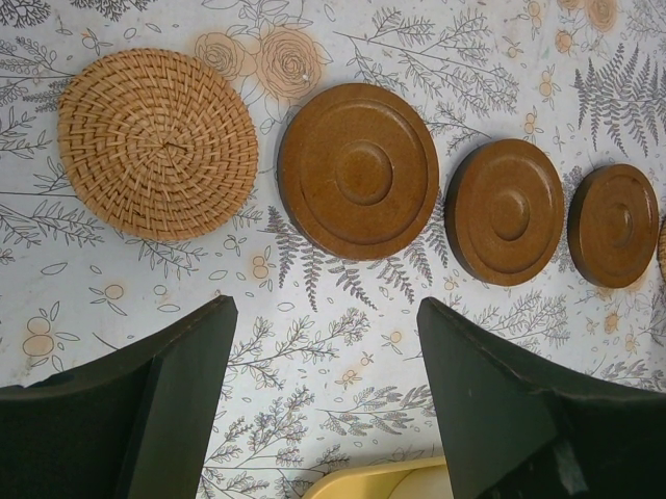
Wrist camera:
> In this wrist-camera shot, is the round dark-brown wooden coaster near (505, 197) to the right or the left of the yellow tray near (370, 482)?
right
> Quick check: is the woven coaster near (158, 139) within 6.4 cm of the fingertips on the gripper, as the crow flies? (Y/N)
N
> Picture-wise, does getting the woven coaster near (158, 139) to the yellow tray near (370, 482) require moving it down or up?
down
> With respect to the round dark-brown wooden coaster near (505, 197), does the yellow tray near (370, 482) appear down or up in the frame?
down
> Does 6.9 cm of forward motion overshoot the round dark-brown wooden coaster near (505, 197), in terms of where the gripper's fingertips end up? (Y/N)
N
